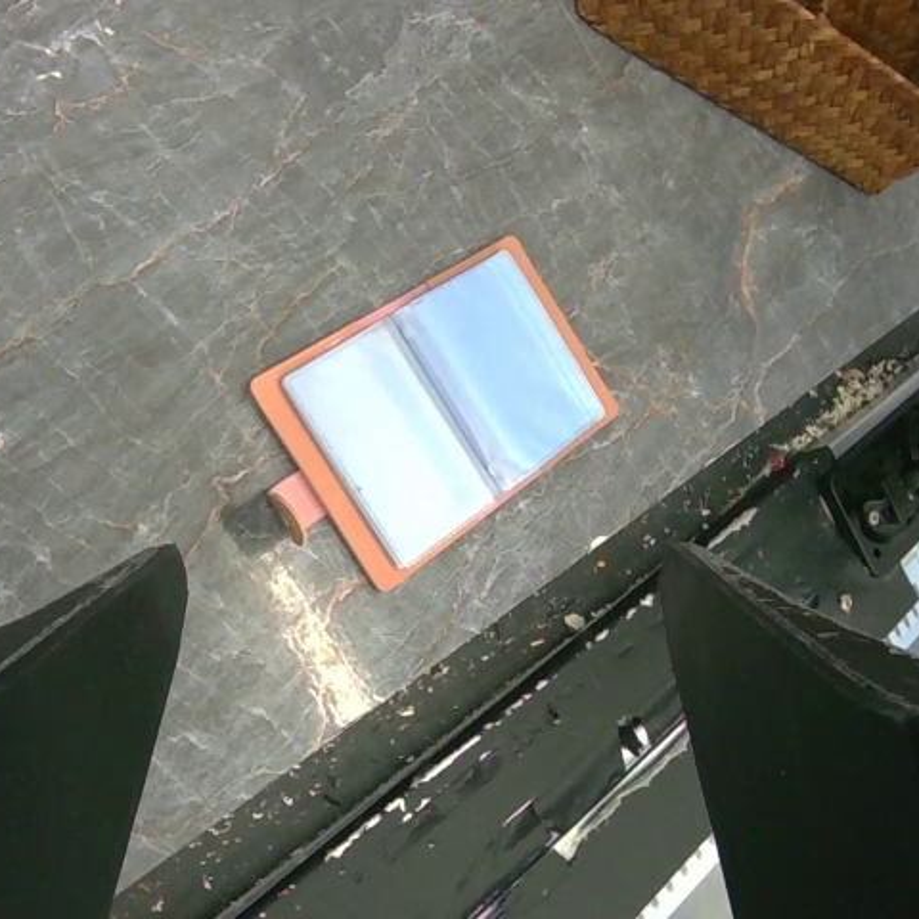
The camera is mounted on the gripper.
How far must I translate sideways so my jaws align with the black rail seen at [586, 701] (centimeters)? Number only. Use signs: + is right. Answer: 7.4
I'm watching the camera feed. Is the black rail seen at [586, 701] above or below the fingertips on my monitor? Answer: below
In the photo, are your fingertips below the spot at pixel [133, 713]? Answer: no
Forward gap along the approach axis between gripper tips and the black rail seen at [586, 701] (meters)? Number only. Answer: 0.078
